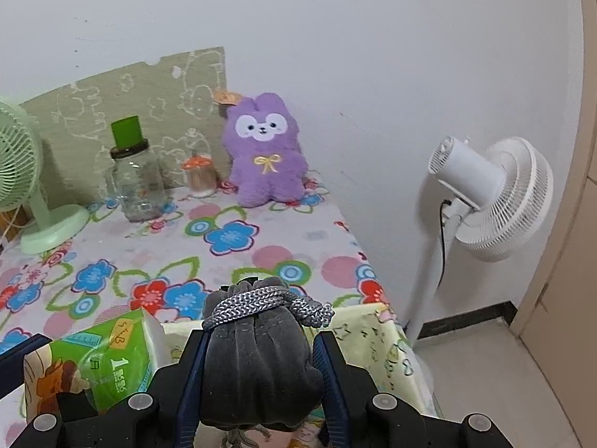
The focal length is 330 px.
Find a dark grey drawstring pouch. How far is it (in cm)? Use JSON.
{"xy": [259, 376], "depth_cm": 9.8}
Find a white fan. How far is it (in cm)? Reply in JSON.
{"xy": [502, 188], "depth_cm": 51.0}
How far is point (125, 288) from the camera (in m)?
0.418
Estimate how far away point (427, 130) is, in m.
0.646
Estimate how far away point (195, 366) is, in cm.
9.6
